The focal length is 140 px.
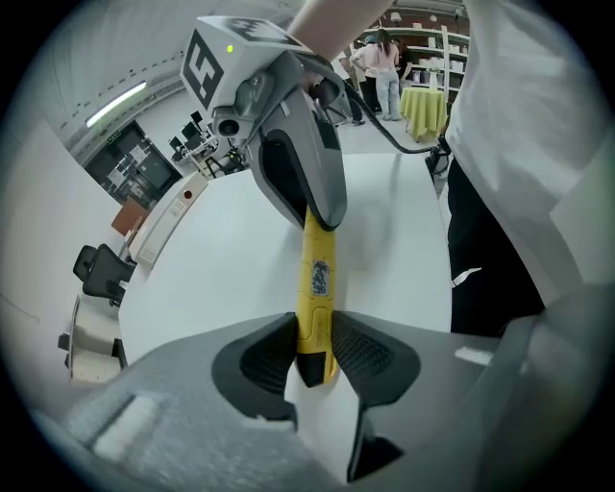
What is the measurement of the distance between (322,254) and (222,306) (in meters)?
0.145

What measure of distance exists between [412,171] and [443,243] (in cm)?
11.9

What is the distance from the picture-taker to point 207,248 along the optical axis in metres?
0.222

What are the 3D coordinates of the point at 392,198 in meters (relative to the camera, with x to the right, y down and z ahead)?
(0.100, -0.052, 0.159)

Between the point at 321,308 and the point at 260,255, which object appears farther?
the point at 260,255

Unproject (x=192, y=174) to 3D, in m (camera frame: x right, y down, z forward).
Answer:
(-0.379, -0.216, 0.367)

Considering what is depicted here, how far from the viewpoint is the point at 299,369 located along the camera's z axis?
100mm

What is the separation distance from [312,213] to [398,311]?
105 mm

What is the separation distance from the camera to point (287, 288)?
0.467 ft

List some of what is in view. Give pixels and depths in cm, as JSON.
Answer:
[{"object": "utility knife", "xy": [318, 279], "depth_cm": 11.1}]

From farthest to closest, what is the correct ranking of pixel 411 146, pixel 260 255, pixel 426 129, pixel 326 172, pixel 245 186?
pixel 411 146 > pixel 426 129 > pixel 245 186 > pixel 260 255 > pixel 326 172

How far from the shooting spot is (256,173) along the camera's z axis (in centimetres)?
13.6

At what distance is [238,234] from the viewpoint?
211mm

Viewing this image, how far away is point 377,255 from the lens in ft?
0.430

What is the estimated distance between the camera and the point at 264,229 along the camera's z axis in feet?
0.652

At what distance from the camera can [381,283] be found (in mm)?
117

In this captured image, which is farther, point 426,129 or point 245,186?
point 426,129

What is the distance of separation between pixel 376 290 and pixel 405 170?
17.8 centimetres
